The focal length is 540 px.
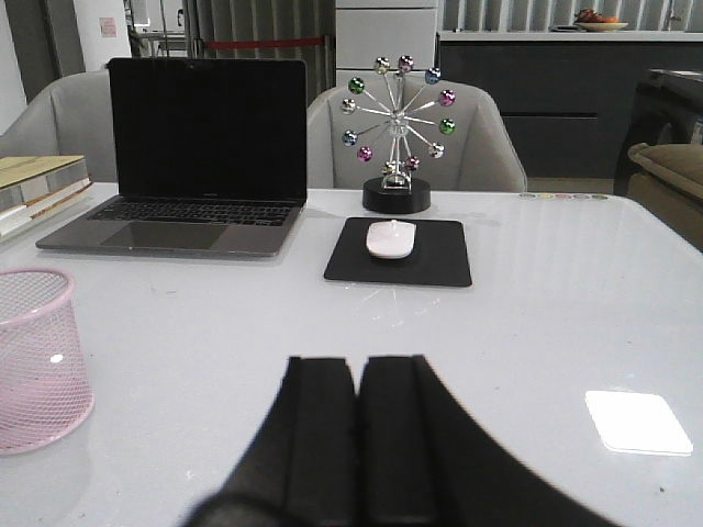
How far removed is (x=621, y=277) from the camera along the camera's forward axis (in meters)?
0.59

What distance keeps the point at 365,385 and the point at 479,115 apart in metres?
0.95

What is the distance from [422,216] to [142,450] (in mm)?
526

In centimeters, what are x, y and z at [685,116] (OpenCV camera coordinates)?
(105.5, -41.8, 170.4)

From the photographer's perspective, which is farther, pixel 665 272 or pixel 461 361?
pixel 665 272

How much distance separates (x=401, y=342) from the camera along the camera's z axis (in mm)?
481

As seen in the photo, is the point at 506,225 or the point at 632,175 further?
the point at 632,175

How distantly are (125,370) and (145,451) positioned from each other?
0.10 metres

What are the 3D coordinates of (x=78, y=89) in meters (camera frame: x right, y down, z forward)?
(-0.591, -0.353, 1.194)

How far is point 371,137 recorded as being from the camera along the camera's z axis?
106.9cm

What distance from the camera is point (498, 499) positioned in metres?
0.07

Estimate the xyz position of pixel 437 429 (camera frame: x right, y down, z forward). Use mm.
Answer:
(15, 30, 91)

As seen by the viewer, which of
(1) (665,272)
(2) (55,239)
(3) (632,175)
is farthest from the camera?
(3) (632,175)

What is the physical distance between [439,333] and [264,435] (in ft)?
1.37

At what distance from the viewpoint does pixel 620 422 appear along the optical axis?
15.11 inches

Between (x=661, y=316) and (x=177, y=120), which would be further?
(x=177, y=120)

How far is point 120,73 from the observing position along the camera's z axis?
807 millimetres

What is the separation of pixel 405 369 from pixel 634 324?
1.532ft

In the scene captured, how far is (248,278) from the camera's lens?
0.60 metres

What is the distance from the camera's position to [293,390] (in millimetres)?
104

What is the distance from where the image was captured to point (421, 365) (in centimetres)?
11.4

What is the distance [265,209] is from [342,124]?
356 mm

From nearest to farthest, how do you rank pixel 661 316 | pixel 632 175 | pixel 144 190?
pixel 661 316
pixel 144 190
pixel 632 175
